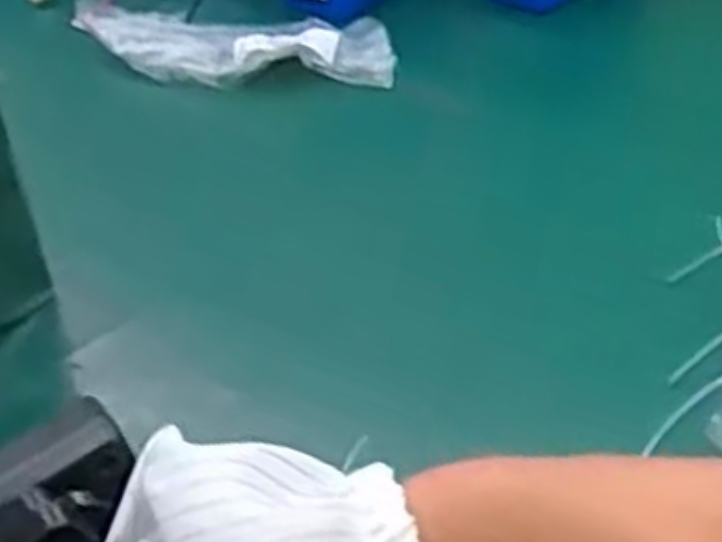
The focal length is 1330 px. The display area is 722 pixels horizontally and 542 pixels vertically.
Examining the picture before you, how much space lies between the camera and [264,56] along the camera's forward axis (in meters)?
1.02

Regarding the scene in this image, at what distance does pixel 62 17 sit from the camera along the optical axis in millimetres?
1192

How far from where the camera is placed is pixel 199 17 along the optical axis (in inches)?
44.85

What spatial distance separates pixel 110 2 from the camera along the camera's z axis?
1.15m

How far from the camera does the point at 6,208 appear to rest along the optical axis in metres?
0.78
